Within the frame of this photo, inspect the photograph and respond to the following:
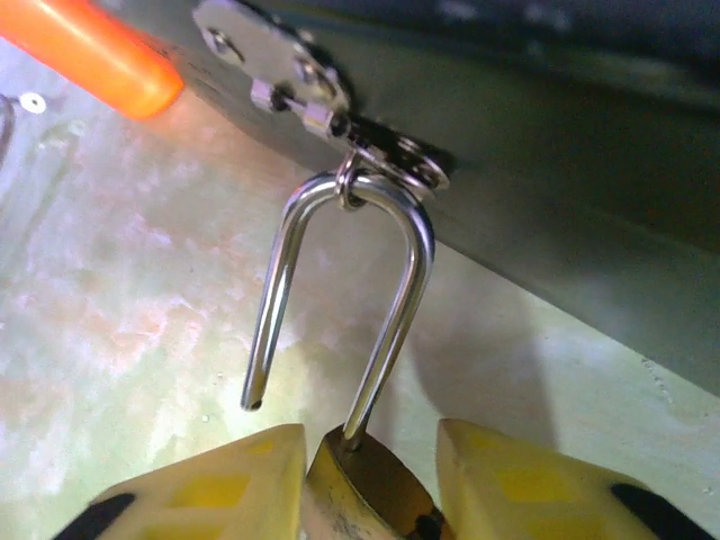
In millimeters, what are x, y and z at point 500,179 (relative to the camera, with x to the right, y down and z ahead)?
(15, -10, 47)

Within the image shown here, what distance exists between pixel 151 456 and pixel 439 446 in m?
0.11

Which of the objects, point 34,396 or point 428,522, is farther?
point 34,396

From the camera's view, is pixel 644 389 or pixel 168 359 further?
pixel 168 359

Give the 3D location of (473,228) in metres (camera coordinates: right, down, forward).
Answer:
(0.019, -0.007, 0.076)

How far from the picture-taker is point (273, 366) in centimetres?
13.0

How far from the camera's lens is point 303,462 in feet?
0.27

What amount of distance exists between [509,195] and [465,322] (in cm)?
6.1

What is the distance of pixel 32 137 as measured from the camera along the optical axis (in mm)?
280

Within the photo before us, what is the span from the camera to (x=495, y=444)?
7.7 centimetres

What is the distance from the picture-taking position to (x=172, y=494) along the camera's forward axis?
64mm

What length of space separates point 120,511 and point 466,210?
0.07 metres

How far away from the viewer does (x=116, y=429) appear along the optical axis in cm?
15.6

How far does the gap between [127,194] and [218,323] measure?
9.7 centimetres

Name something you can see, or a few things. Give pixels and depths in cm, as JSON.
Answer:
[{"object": "padlock", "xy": [362, 486], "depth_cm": 8.2}]

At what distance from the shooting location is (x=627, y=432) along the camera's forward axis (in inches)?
3.30

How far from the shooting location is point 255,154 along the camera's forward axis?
164 millimetres

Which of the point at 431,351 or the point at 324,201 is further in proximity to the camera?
the point at 431,351
